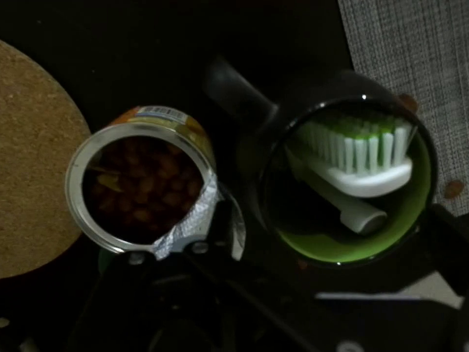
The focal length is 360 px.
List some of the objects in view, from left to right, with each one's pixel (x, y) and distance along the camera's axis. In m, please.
- brown bean: [125, 202], 0.232 m
- brown bean: [126, 184], 0.228 m
- brown bean: [140, 198], 0.233 m
- brown bean: [142, 215], 0.235 m
- brown bean: [146, 185], 0.230 m
- brown bean: [169, 165], 0.227 m
- brown bean: [172, 199], 0.235 m
- open tin can: [173, 126], 0.206 m
- brown bean: [176, 184], 0.233 m
- brown bean: [194, 186], 0.232 m
- black and green mug: [265, 186], 0.170 m
- brown bean: [454, 188], 0.298 m

